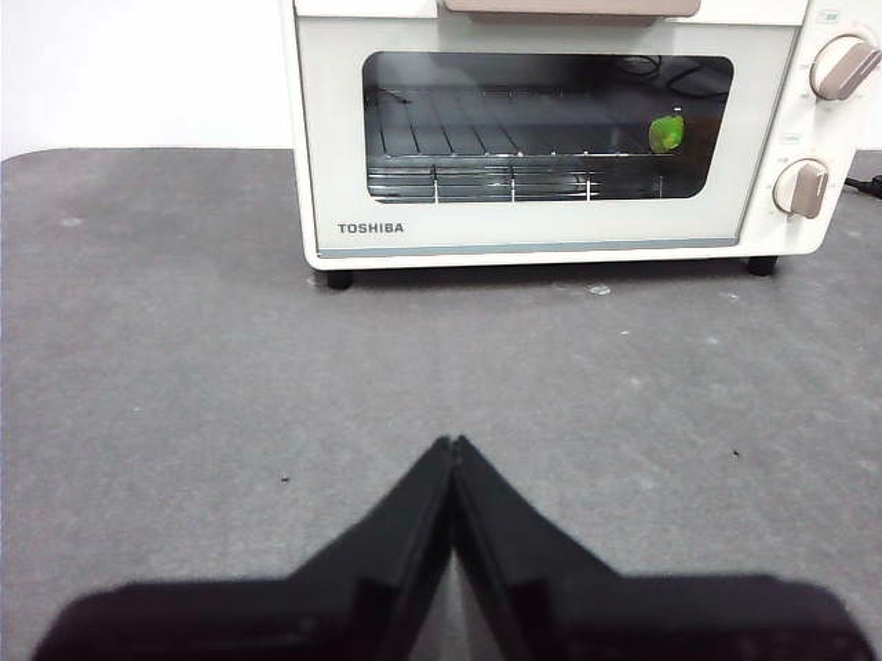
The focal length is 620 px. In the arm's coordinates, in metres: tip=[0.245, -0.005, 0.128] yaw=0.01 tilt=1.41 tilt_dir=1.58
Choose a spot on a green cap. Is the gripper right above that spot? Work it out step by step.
Green cap: at (669, 134)
Where the gripper would land: below the image
Offset right in the image ~ 0.137 m
Offset up in the image ~ 0.318 m
Image right, in the arm's axes = (cos(yaw), sin(yaw)) = (cos(0.01), sin(0.01)) = (1.000, 0.010)
Image up, in the arm's axes = (-sin(yaw), cos(yaw)) = (-0.010, 1.000)
Move = offset right * image right + offset up * image up = 0.137 * (1.000, 0.010) + 0.318 * (-0.010, 1.000) = (0.134, 0.319) m
New position = tip + move = (0.245, -0.005) + (0.134, 0.319) = (0.379, 0.314) m
Distance to move = sqrt(0.134**2 + 0.319**2) = 0.346 m
Lined up (within 0.02 m)? 0.346 >= 0.02, so no
